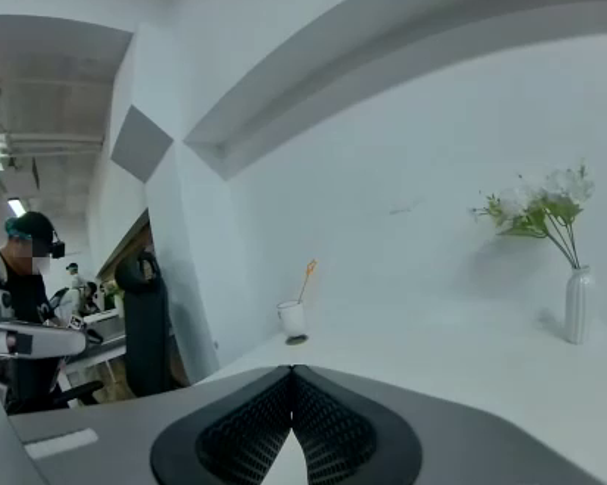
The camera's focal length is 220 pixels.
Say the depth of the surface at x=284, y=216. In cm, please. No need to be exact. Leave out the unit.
67
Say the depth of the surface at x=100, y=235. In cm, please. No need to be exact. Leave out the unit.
229
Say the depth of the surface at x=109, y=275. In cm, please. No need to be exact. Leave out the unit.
271
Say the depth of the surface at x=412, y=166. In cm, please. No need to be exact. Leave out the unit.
45
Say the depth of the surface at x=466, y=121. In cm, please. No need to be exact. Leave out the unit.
38
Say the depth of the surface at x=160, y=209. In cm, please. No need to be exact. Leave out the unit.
79
